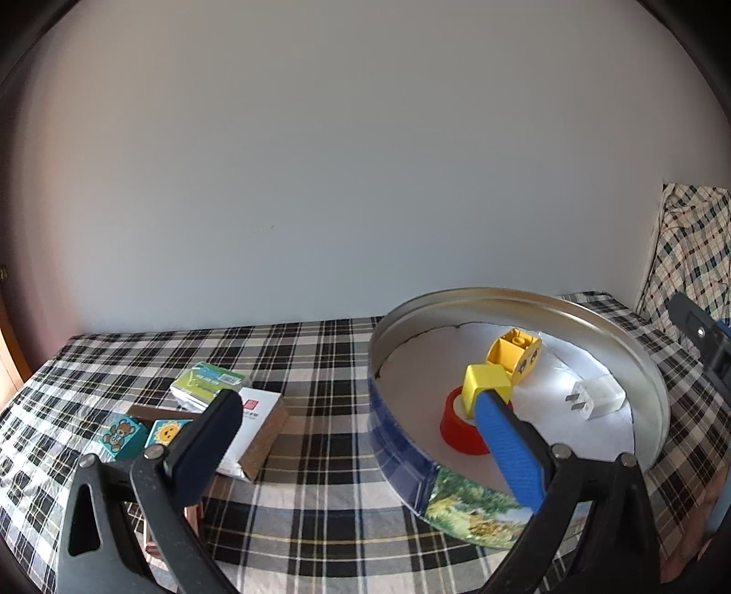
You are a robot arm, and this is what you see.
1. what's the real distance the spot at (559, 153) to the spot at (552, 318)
27.9 centimetres
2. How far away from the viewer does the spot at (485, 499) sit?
9.1 centimetres
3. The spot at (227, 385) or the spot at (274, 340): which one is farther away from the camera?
The spot at (274, 340)
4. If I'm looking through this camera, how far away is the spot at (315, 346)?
33.3 centimetres
